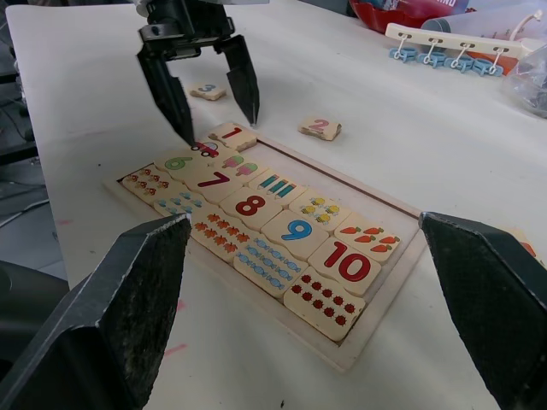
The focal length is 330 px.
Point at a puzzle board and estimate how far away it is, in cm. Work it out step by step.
Pixel: (360, 200)
Edges: (191, 174), (392, 299)
Size in the image = sqrt((392 - 191)^2 + (299 - 174)^2) = 237 px
Real size: about 15.8 cm
Depth = focal length * real size / size in the image = 330 * 15.8 / 237 = 22.0 cm
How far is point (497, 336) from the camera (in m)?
0.068
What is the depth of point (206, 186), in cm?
23.5
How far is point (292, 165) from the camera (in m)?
0.264
